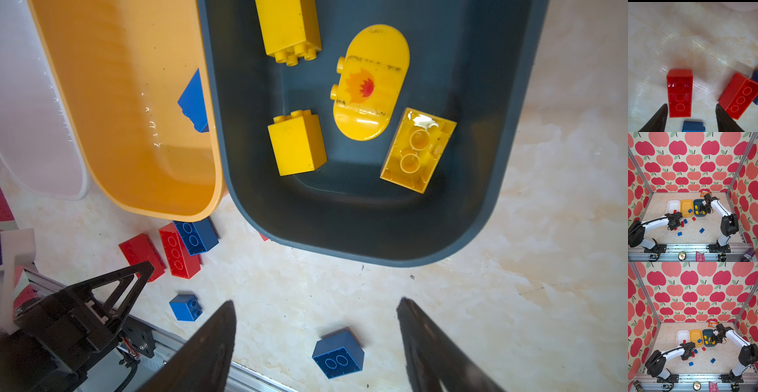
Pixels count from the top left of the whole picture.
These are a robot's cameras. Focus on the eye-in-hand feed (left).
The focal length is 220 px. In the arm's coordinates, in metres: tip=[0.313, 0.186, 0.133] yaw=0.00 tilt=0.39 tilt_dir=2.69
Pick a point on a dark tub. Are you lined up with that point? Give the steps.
Dark tub: pixel (373, 230)
Spot straight below the gripper: (346, 237)
Error right in the picture ≈ 0.017 m
Error up in the picture ≈ 0.001 m
Picture right, in the arm's axes = (cos(yaw), sin(yaw)) = (cos(0.00), sin(0.00)) = (1.000, 0.000)
Picture up, in the arm's axes = (-sin(yaw), cos(yaw)) = (0.000, 1.000)
Move = error right × picture right + error up × picture up = 0.017 × (1.000, 0.000) + 0.001 × (0.000, 1.000) = (0.017, 0.001) m
Goal = tip + move = (0.313, 0.186) + (0.017, 0.001) = (0.330, 0.187) m
Distance to move = √(0.017² + 0.001²) = 0.017 m
Lined up (within 0.02 m)? 0.017 < 0.02, so yes
